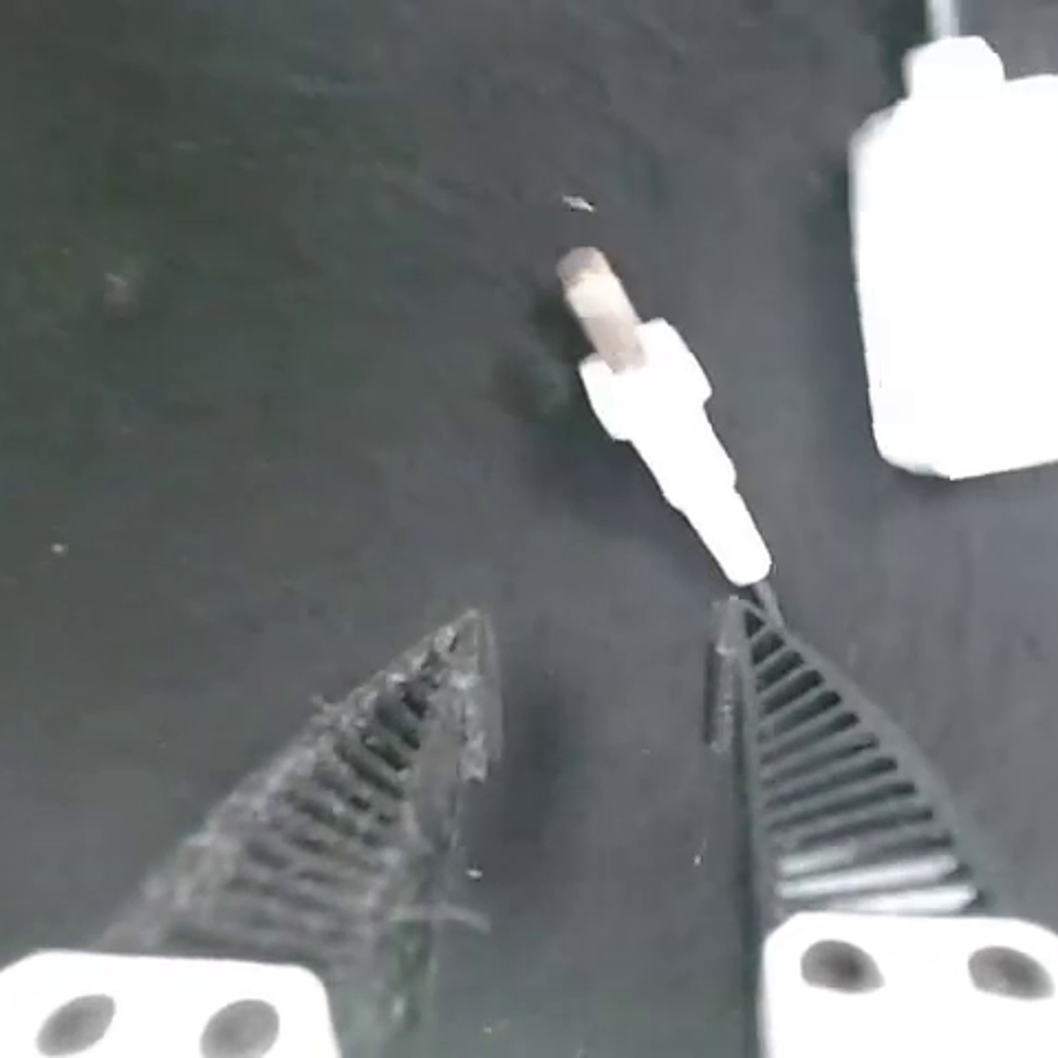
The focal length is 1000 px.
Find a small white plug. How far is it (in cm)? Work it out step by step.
Pixel: (664, 422)
Edges: (578, 249), (745, 584)
Size in pixels = √((745 - 578)² + (584 - 249)²) = 374 px
True size ≈ 5.6 cm
Distance from the camera = focal length · true size / size in pixels = 1000 · 5.6 / 374 = 15.0 cm
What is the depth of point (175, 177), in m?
0.132
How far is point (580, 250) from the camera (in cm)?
14.3
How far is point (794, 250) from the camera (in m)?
0.149
